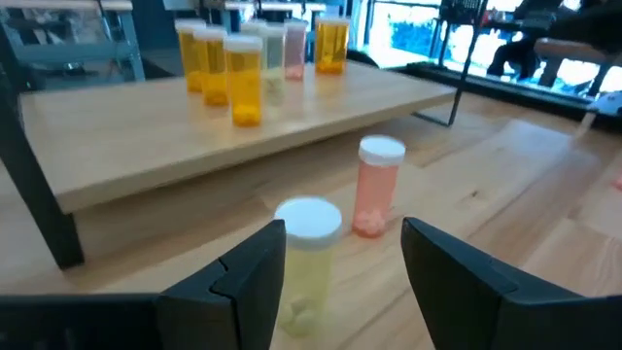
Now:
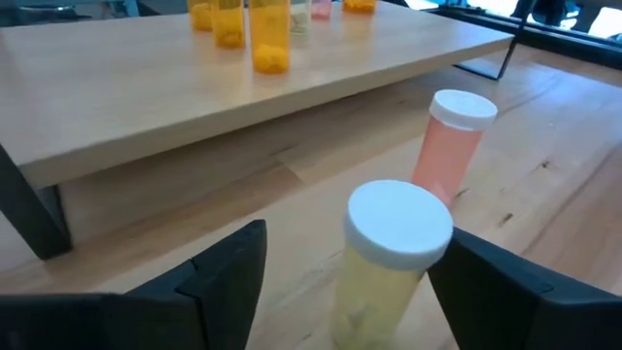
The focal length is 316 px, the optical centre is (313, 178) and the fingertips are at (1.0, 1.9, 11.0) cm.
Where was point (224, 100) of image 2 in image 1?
[209, 146]
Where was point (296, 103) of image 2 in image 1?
[270, 147]
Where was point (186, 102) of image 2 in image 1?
[179, 148]
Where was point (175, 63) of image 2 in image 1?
[172, 119]
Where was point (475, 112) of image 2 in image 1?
[389, 152]
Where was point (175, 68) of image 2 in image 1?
[171, 123]
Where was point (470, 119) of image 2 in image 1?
[386, 157]
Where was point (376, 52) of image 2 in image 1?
[340, 106]
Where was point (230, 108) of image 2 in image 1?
[214, 152]
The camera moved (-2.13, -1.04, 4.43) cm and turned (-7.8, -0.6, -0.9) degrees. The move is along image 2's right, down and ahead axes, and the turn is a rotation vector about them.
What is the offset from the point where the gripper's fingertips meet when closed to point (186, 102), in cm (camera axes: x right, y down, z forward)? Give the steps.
Same point in image 1: (179, 148)
Lens distortion: small
With the camera's turn undone = (179, 148) rotated by (7.8, 0.6, 0.9) degrees = (181, 102)
Disparity in x = 181 - 186 = -5 px, too small to triangulate
Depth by eye ≈ 15.3 cm
Right of the camera = (x - centre x) × depth / focal length = (186 - 313) × 15.3 / 316 = -6.1 cm
Down from the camera = (y - centre y) × depth / focal length = (102 - 178) × 15.3 / 316 = -3.7 cm
Offset = (right, down, depth) - fingertips = (-6.1, -3.7, 15.3) - (1.0, 1.9, 11.0) = (-7.1, -5.6, 4.3) cm
Between the fingers? no
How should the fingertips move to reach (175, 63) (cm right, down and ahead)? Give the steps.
Same point in image 1: (172, 119)
Lens distortion: small
With the camera's turn undone = (172, 119) rotated by (7.8, 0.6, 0.9) degrees = (172, 71)
Disparity in y = 71 - 63 = 8 px, too small to triangulate
Depth by eye ≈ 19.2 cm
Right of the camera = (x - centre x) × depth / focal length = (175 - 313) × 19.2 / 316 = -8.4 cm
Down from the camera = (y - centre y) × depth / focal length = (63 - 178) × 19.2 / 316 = -7.0 cm
Offset = (right, down, depth) - fingertips = (-8.4, -7.0, 19.2) - (1.0, 1.9, 11.0) = (-9.4, -8.9, 8.2) cm
Between the fingers? no
